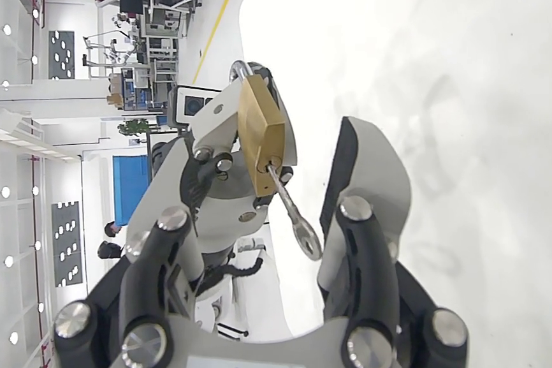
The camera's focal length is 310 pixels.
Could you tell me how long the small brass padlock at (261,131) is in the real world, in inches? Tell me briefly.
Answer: The span of the small brass padlock at (261,131) along its longest direction is 2.5 in.
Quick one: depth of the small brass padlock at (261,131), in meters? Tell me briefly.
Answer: The camera is separated from the small brass padlock at (261,131) by 0.147 m.
